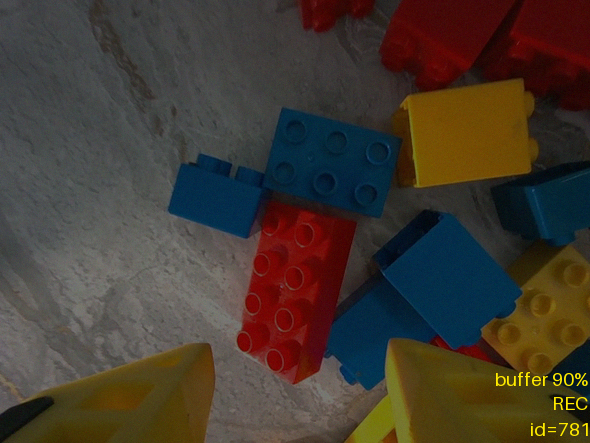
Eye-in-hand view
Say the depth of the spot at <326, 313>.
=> 14.1 cm.
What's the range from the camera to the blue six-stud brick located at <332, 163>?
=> 13.7 cm.
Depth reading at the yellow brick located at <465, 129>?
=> 12.1 cm.
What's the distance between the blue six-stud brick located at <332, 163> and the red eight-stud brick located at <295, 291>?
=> 5.0 cm.
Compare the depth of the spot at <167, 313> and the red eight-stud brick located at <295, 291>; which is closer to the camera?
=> The red eight-stud brick located at <295, 291>.
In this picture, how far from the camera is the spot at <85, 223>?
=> 16.6 cm.
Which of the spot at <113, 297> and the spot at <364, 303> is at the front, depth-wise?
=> The spot at <364, 303>.
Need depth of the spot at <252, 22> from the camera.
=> 15.4 cm.
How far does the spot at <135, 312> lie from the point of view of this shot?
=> 16.8 cm.
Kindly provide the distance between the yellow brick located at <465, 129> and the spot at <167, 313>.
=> 14.6 cm.
